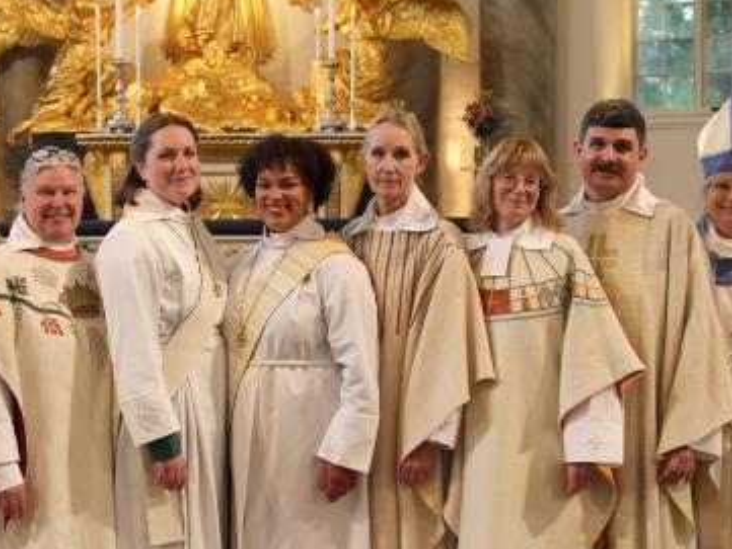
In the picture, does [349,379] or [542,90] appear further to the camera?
[542,90]

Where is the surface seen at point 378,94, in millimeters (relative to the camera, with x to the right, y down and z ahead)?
(93, -1499, 11006)

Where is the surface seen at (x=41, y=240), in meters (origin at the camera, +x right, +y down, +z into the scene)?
(-0.94, -0.10, 3.73)

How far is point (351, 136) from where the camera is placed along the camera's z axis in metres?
9.75

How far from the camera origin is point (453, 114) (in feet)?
38.6

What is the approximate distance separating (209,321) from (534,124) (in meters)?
8.10

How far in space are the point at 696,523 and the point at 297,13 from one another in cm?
856

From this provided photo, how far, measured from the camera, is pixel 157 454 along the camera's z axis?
3.60 metres

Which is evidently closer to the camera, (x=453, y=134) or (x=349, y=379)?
(x=349, y=379)

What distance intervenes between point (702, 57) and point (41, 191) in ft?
32.3

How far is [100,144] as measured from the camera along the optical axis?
381 inches

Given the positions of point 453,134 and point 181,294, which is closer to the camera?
point 181,294

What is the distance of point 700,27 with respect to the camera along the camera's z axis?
41.0ft

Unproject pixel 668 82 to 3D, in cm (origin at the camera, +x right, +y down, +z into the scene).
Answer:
(279, -179, 1259)

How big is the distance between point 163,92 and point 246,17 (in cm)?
123

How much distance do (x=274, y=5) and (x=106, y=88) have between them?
196 cm

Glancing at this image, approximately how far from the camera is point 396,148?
12.4 feet

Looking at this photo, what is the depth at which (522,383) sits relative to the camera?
12.4 ft

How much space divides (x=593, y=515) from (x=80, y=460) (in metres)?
1.46

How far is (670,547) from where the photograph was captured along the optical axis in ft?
12.7

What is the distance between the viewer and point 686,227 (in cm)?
392
